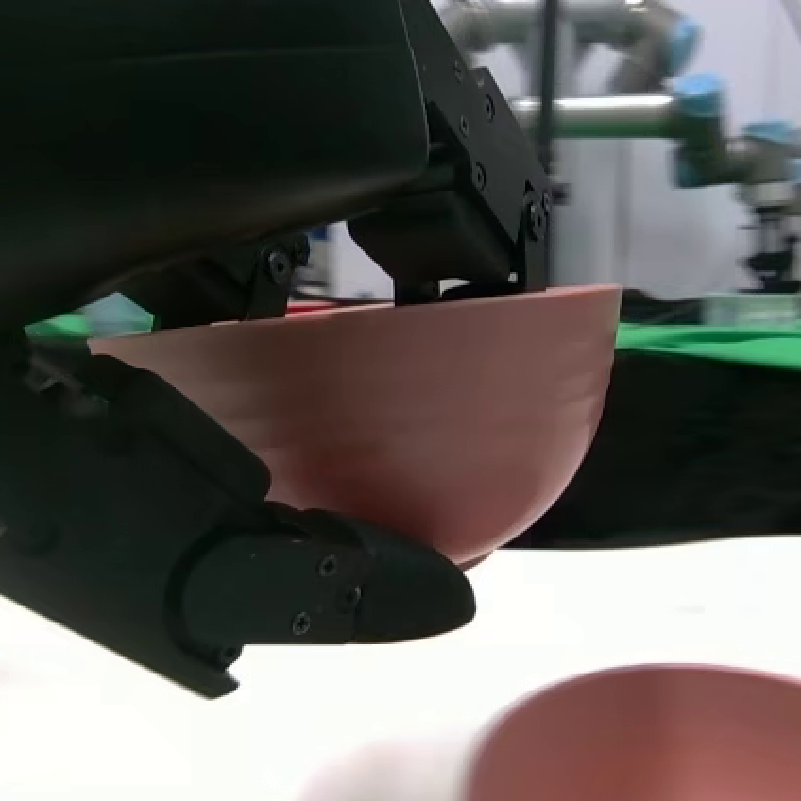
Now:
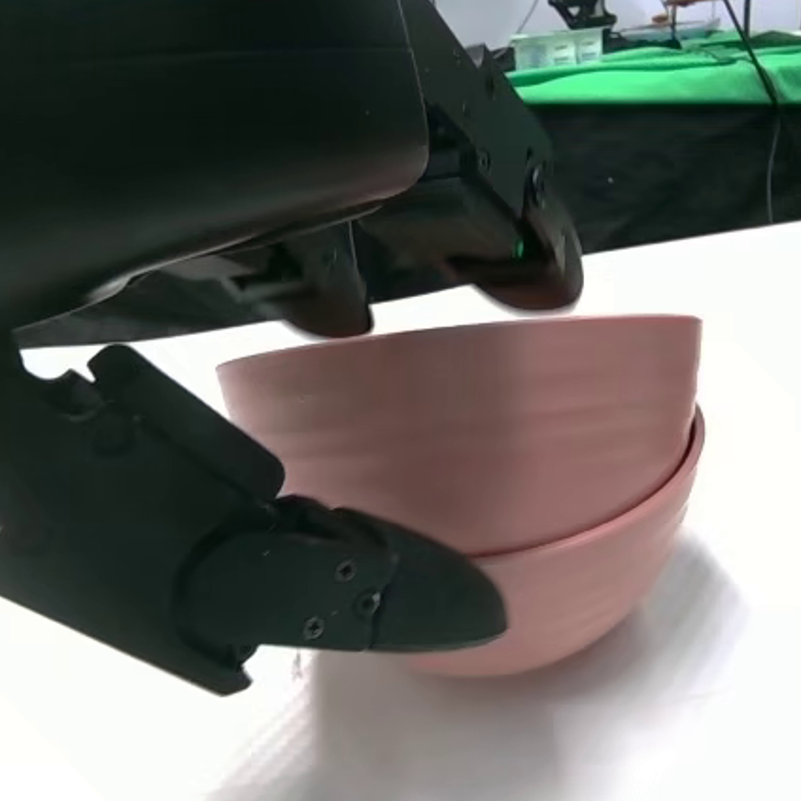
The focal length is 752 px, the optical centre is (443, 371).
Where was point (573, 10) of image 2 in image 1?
[767, 274]
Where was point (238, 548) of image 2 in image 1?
on the gripper
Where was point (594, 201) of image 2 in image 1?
[780, 467]
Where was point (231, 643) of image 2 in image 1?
on the gripper
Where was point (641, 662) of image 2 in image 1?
out of view
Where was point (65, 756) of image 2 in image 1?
out of view
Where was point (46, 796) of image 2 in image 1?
out of view
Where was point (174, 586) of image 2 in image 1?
on the gripper
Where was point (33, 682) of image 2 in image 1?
out of view
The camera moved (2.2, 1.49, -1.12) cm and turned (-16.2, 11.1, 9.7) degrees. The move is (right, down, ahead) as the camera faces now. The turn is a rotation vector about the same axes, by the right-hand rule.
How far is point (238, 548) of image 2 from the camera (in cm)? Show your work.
Match in image 1: it moves with the camera, so can't triangulate
Estimated depth ≈ 9.7 cm
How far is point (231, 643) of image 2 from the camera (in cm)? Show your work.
Match in image 1: it moves with the camera, so can't triangulate
Estimated depth ≈ 9.9 cm
